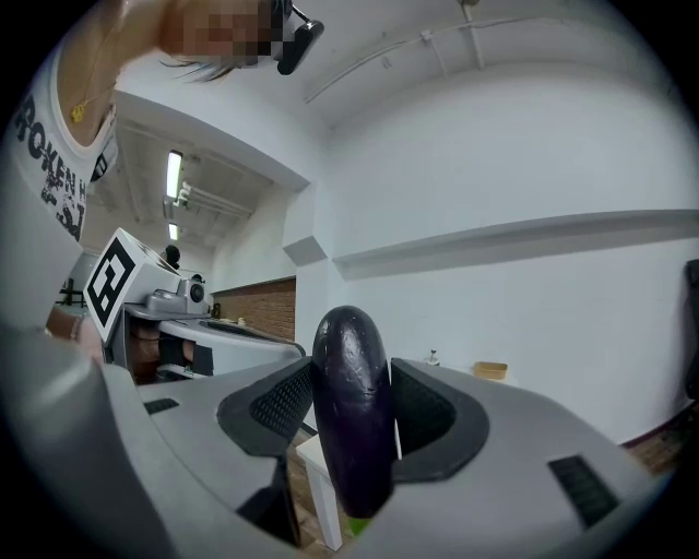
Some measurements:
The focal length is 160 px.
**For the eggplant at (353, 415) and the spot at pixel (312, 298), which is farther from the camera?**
Seen from the camera, of the eggplant at (353, 415) and the spot at pixel (312, 298) the further one is the spot at pixel (312, 298).

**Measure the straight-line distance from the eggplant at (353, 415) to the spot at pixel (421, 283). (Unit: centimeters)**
The straight-line distance between the eggplant at (353, 415) and the spot at pixel (421, 283) is 105.0 cm.

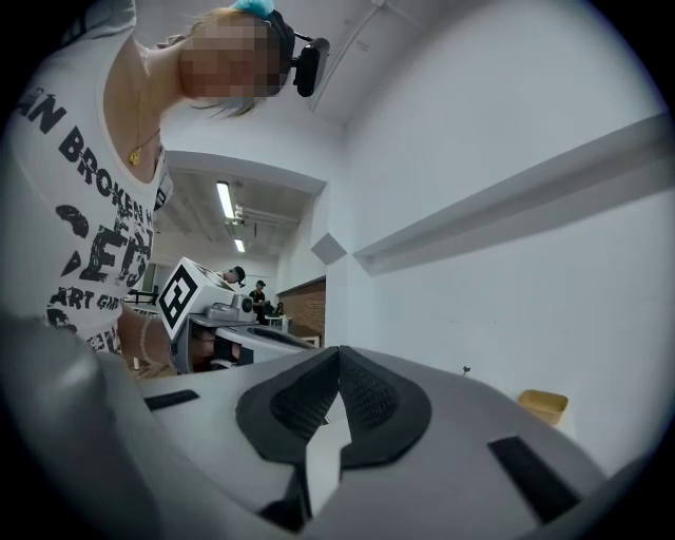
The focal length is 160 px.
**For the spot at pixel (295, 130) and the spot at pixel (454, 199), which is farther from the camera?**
Seen from the camera, of the spot at pixel (295, 130) and the spot at pixel (454, 199) the further one is the spot at pixel (295, 130).

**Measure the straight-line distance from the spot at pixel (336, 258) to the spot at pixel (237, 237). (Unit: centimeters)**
The straight-line distance between the spot at pixel (336, 258) and the spot at pixel (237, 237) is 486.3 cm.

